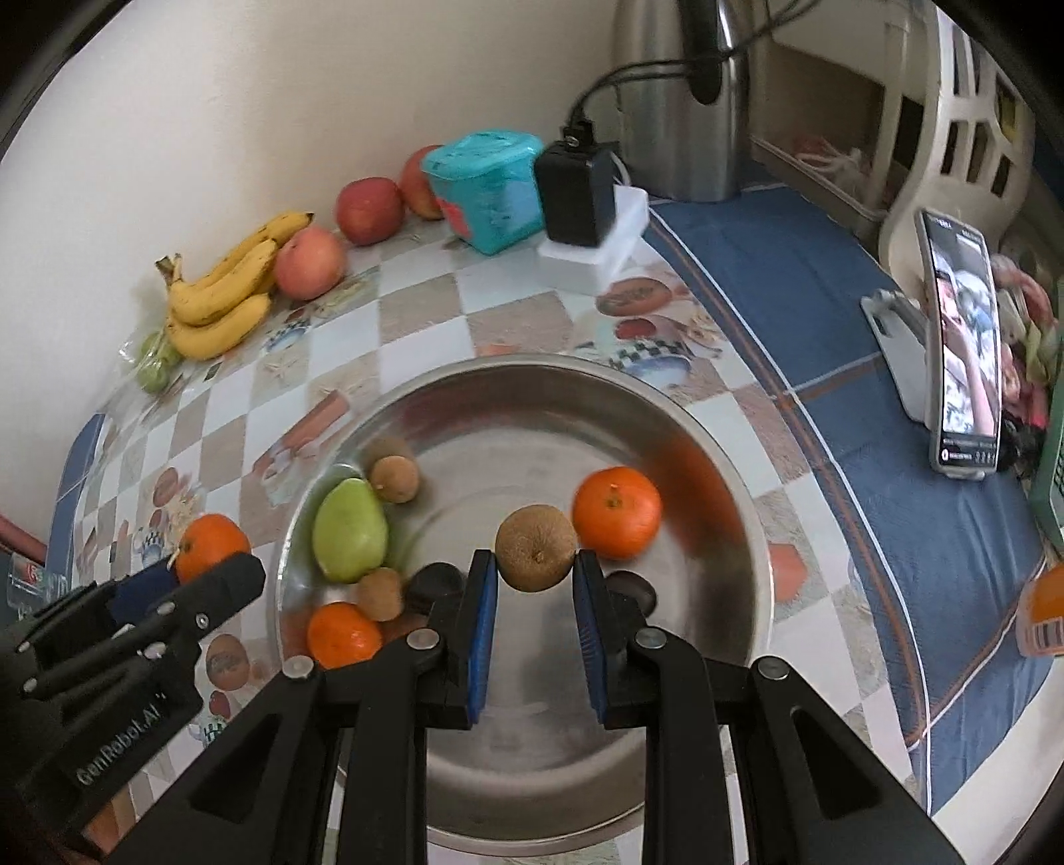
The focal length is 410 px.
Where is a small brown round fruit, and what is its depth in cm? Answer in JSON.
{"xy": [537, 541], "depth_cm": 11.5}
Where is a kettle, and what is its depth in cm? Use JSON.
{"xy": [685, 130], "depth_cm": 25.5}
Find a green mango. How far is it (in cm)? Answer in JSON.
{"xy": [349, 535], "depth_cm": 18.1}
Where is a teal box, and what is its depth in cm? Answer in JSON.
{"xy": [482, 178], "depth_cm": 24.1}
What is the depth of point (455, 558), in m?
0.200
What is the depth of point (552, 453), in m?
0.214
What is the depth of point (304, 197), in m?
0.356
